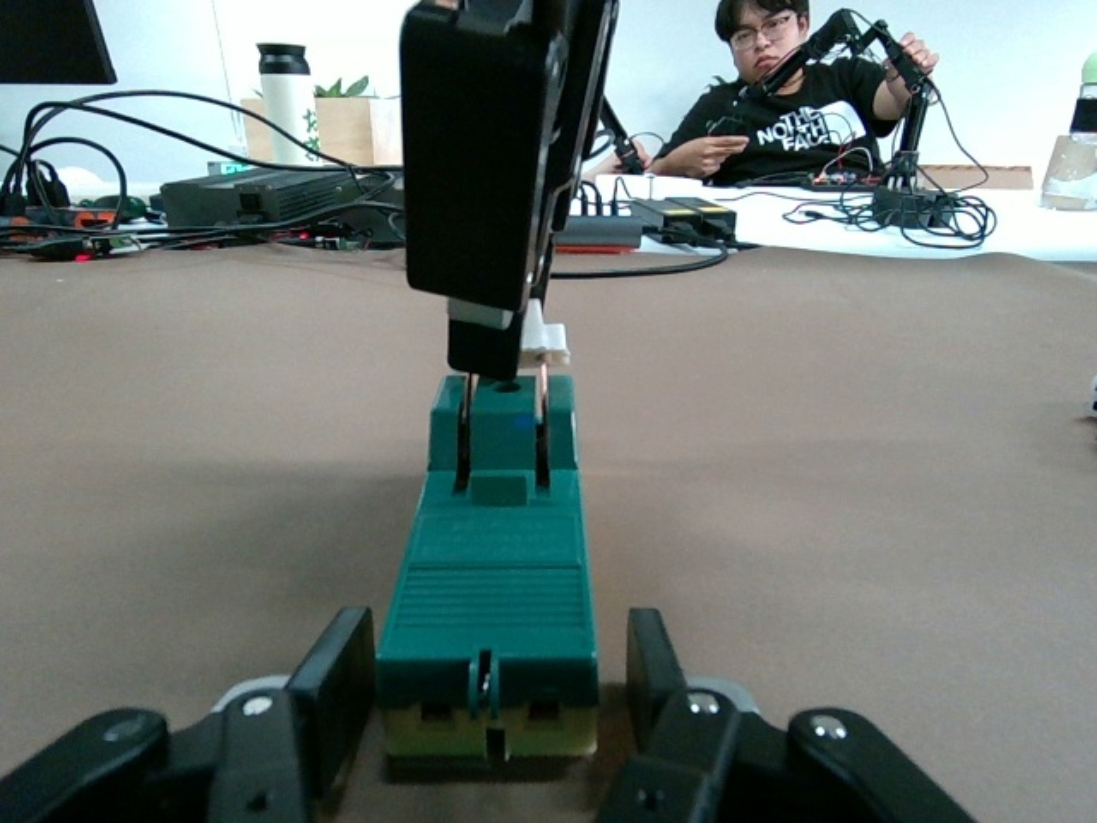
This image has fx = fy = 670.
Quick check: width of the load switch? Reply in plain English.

That'd be about 4.2cm.

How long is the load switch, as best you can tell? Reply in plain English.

Roughly 10.0cm.

